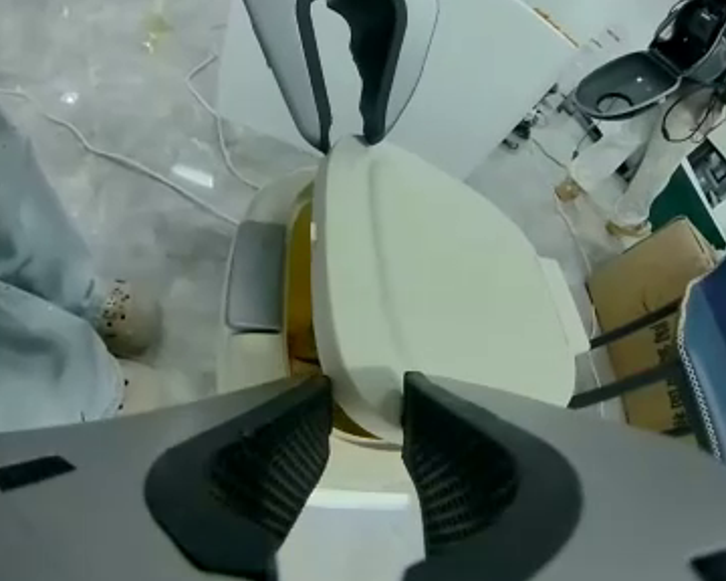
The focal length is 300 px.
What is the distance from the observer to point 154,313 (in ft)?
1.508

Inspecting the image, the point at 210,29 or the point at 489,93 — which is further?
the point at 210,29

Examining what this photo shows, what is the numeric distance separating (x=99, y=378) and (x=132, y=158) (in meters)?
0.492

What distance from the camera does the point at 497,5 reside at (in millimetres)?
418

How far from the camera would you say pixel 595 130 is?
274.7 centimetres

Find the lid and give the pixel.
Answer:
[420, 263]

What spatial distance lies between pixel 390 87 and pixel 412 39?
3.0cm

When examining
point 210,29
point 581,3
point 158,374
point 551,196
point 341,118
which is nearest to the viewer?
point 158,374

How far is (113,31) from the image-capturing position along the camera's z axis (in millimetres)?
654

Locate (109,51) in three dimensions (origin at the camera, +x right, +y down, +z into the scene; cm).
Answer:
(-82.4, -71.4, 62.2)

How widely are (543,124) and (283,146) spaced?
2.296 metres

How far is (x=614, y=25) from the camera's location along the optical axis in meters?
2.489

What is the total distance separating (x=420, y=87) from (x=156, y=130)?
66.0 cm

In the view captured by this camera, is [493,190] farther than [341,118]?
Yes

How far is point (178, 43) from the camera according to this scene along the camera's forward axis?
29.56 inches

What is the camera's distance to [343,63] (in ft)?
1.878

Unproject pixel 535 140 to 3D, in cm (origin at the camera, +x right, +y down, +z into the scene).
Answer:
(114.7, -94.8, 169.5)

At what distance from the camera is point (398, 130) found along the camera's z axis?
0.717 meters
